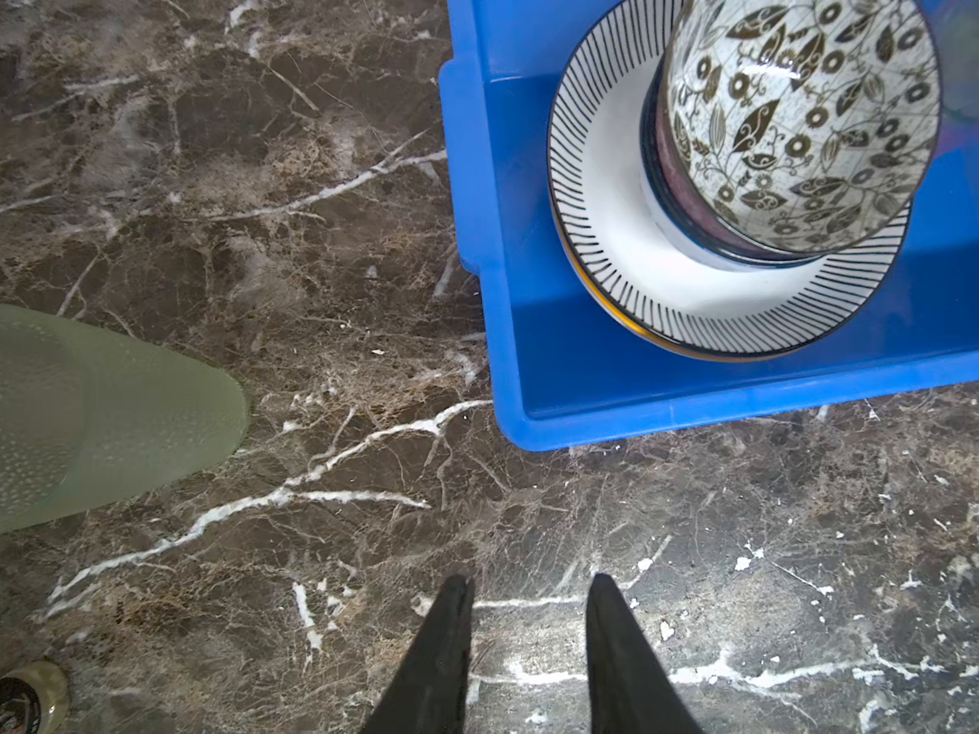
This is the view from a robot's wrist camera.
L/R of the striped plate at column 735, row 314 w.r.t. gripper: right
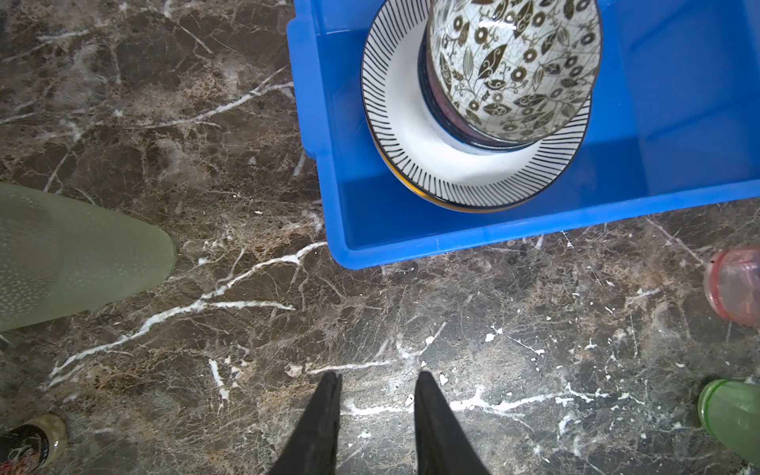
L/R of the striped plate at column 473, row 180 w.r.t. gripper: right
